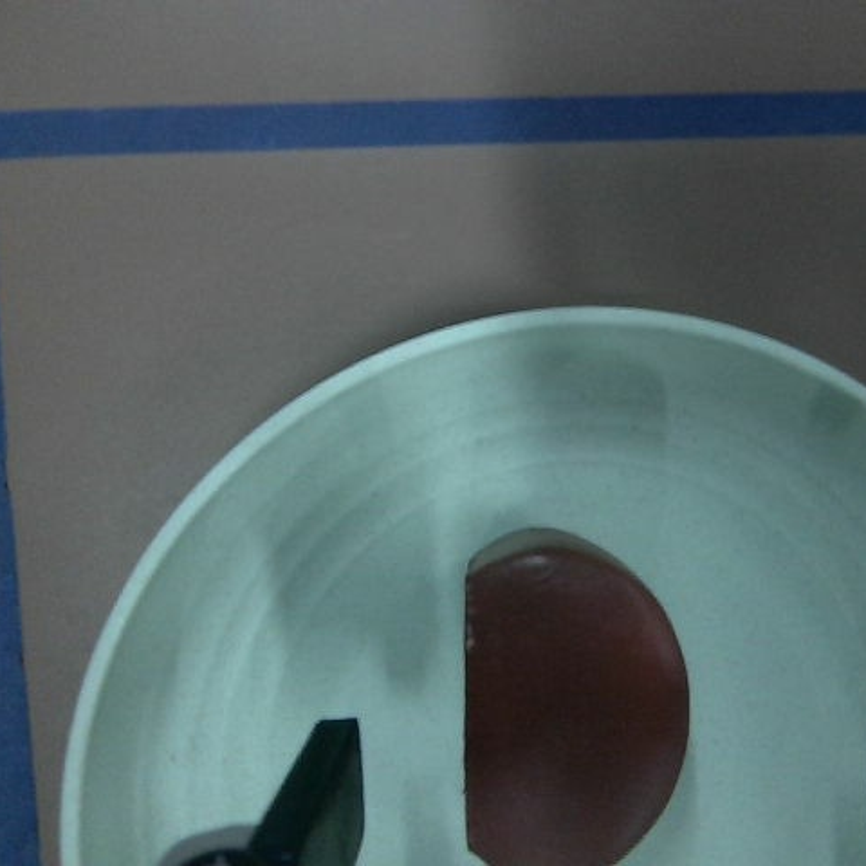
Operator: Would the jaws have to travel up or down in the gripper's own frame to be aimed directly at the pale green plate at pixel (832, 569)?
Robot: up
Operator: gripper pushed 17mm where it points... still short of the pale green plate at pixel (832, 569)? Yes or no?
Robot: yes
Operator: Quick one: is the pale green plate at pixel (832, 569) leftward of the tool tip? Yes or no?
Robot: no
